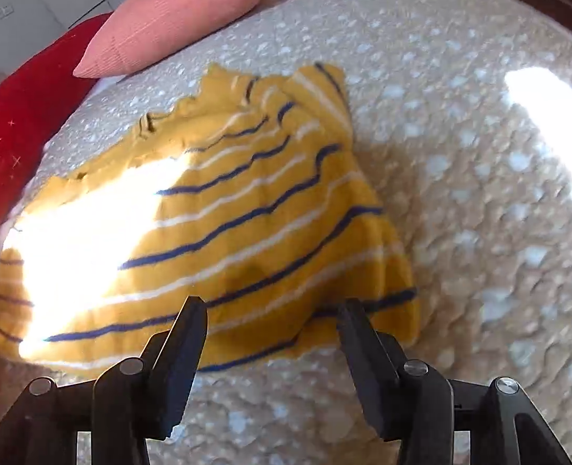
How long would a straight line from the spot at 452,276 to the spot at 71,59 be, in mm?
948 mm.
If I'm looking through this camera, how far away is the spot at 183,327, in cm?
9.6 cm.
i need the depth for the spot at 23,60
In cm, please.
125.5 cm.
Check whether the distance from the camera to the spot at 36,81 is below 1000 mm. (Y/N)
Y.
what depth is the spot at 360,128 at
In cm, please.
22.2 cm.
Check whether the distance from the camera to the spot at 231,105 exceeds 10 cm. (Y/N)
Y.
